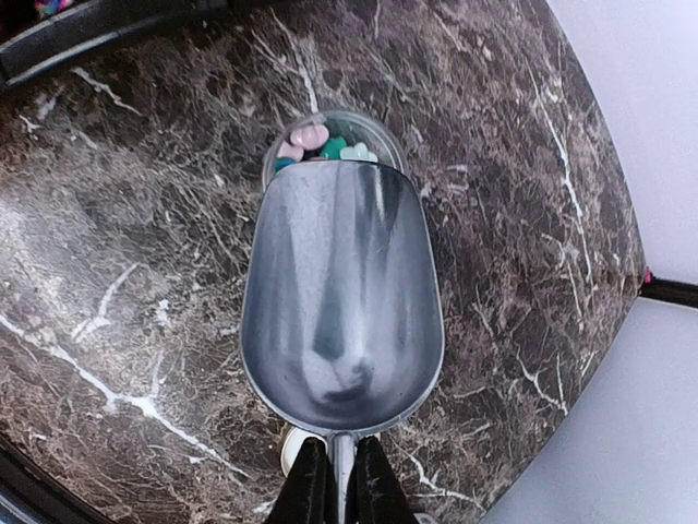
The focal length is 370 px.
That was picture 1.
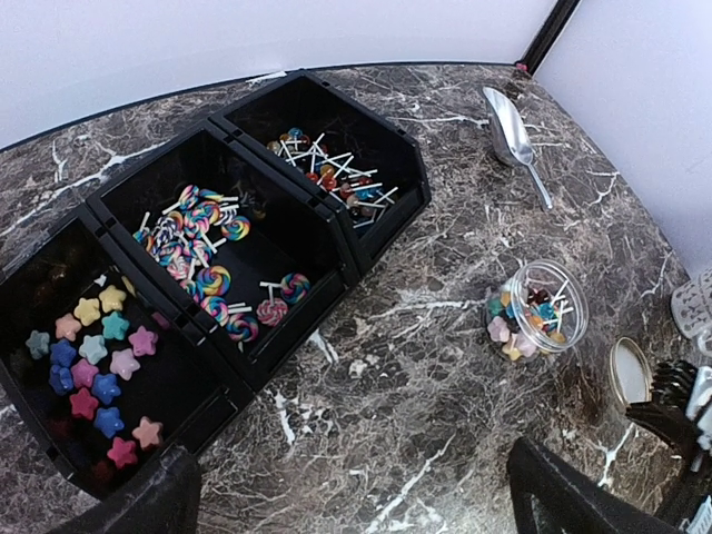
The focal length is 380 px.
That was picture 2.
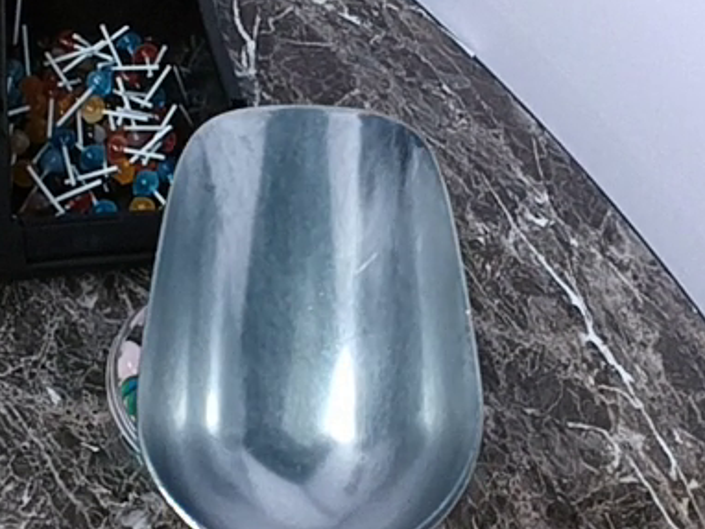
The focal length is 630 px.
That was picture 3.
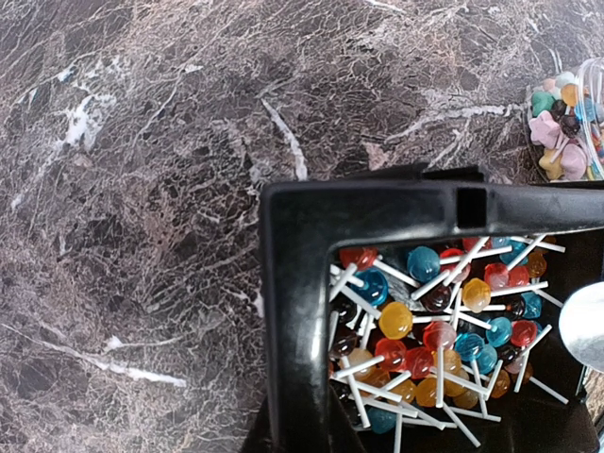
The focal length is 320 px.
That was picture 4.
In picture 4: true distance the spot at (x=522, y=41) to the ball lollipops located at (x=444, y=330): 22 cm.
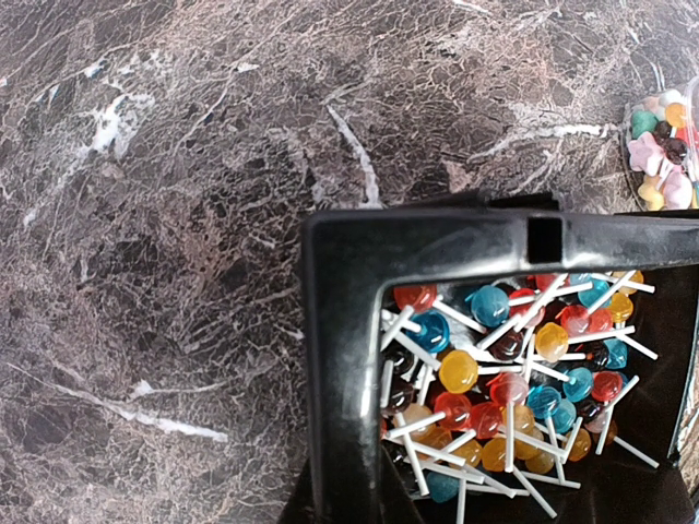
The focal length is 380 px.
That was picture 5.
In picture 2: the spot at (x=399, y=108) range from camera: 47 cm.
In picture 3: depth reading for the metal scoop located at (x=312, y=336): 11 cm.
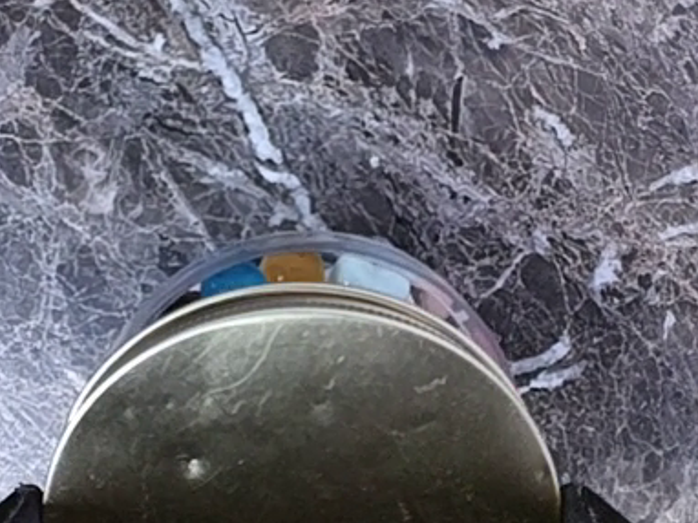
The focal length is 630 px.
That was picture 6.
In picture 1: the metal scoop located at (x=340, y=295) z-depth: 11 cm.
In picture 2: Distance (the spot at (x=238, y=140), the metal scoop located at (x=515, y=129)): 34 cm.
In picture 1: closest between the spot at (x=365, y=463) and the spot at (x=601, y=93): The spot at (x=365, y=463).
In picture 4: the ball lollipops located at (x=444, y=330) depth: 12 cm.
